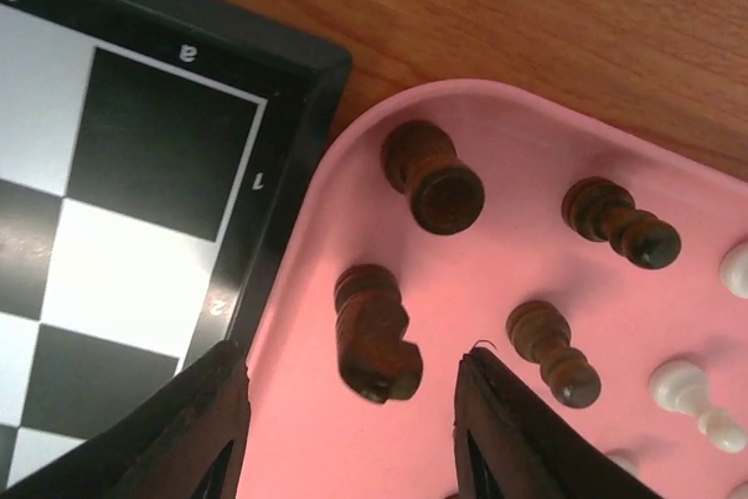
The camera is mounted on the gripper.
Query: Am I, at my fingertips, closer than 0.033 m to the dark pawn seen at (x=601, y=212)?
A) Yes
B) No
Result: B
Query: Give the straight-line distance between the pink tray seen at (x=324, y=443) and the tool tip.
A) 0.131 m
B) 0.061 m
Result: B
